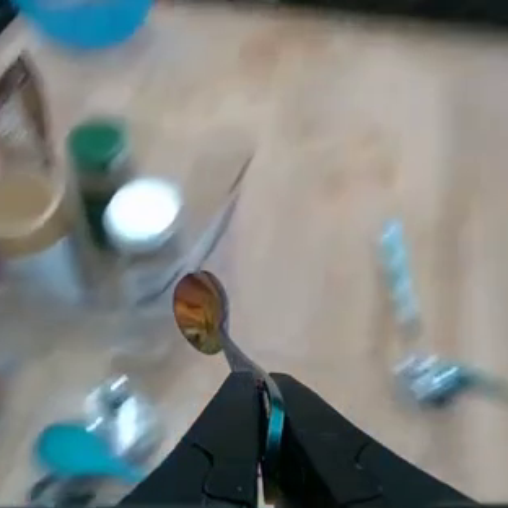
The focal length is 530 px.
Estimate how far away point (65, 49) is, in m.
0.62
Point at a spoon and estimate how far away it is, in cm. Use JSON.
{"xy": [75, 453], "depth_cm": 34.3}
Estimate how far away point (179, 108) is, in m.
0.56
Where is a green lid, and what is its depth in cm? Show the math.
Pixel: (96, 140)
Edges: (69, 144), (126, 144)
Size in pixels = 126 - 69 = 57 px
Actual size ≈ 3.9 cm
Depth = focal length · actual size / size in pixels = 530 · 3.9 / 57 = 36.3 cm
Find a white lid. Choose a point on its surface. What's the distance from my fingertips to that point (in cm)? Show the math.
Where the fingertips would meet: at (253, 391), depth ≈ 11.0 cm
White lid: at (144, 209), depth ≈ 33.0 cm
Forward = object depth - fingertip depth = 33.0 - 11.0 = 22.0 cm
Right of the fingertips ≈ -4.8 cm
Down from the fingertips ≈ -7.5 cm
Total distance = √(forward² + right² + down²) = √(22.0² + (-4.8)² + (-7.5)²) = 23.7 cm
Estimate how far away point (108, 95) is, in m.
0.57
